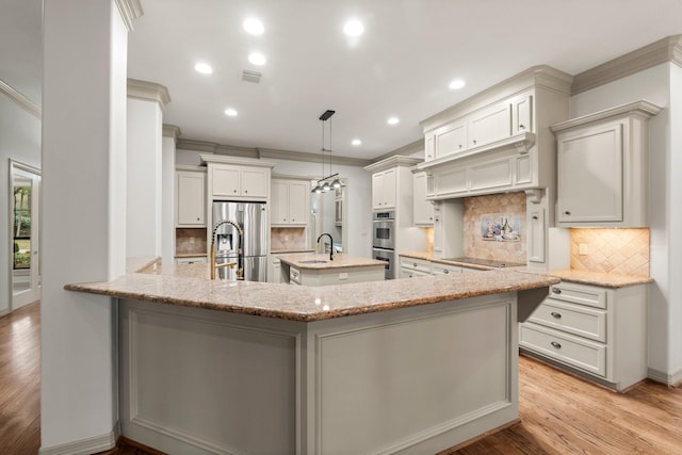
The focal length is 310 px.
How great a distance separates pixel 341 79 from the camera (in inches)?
129

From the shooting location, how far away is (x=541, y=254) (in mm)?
3121

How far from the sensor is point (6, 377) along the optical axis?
2.64 metres

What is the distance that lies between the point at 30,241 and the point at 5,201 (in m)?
0.88

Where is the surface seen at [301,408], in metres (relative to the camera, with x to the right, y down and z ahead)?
(-0.18, 0.80, 1.37)

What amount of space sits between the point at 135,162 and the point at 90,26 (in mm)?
1659

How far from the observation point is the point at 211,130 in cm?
495

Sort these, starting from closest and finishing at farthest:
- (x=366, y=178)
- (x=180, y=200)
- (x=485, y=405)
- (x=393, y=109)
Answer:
(x=485, y=405)
(x=393, y=109)
(x=180, y=200)
(x=366, y=178)

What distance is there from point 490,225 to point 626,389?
2.10 meters

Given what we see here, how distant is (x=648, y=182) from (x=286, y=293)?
322 centimetres

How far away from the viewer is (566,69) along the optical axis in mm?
3055

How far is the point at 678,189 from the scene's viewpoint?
8.64 ft

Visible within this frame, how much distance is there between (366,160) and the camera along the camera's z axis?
23.0ft

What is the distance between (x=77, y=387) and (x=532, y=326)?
3587 millimetres

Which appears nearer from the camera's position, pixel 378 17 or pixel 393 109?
pixel 378 17

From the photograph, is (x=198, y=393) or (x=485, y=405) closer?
(x=198, y=393)

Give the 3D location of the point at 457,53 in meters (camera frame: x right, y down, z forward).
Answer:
(1.04, -1.55, 2.78)

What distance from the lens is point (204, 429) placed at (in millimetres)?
1600

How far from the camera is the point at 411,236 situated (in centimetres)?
547

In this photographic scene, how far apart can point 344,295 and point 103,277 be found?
1.36 meters

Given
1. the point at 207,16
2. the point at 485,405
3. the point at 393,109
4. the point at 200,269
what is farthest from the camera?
the point at 393,109

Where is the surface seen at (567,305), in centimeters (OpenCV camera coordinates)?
(202, 69, 277)

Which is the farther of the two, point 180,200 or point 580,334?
point 180,200
